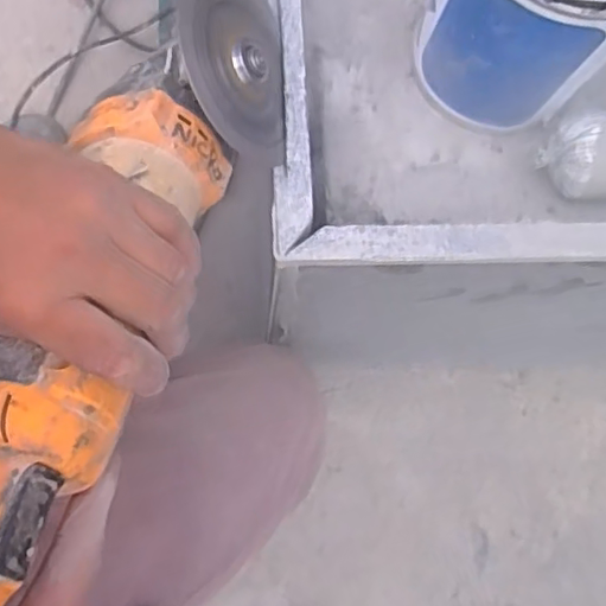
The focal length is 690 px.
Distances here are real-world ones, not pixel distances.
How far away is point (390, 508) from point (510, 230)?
0.47 metres

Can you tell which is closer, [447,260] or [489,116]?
[447,260]

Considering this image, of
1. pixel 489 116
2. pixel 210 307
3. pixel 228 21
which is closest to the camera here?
pixel 228 21

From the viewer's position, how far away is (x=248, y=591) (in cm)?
73.9

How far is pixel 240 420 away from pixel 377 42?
0.30 m

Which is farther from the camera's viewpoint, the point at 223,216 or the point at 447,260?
the point at 223,216

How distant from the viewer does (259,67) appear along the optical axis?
13.62 inches

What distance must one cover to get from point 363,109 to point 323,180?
0.05 m

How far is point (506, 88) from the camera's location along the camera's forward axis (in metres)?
0.38

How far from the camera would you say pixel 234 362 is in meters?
0.57

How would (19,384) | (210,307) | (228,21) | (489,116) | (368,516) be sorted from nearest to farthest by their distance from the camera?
(19,384) → (228,21) → (489,116) → (368,516) → (210,307)

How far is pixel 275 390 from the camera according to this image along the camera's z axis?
22.44 inches

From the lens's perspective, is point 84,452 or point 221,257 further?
point 221,257

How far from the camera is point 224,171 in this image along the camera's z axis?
34.9 centimetres

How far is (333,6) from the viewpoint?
1.442 feet

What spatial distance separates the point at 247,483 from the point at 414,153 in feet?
0.90

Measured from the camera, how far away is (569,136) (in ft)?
1.27

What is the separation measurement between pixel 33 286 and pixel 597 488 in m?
0.71

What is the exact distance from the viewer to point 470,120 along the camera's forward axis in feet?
1.37

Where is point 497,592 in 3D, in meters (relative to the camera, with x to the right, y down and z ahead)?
(0.190, 0.285, 0.753)

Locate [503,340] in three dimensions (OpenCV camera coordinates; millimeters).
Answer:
(221, 39, 809)

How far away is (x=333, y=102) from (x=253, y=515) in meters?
0.30

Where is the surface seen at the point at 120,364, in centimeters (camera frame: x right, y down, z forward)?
(-6.7, 2.2, 25.0)
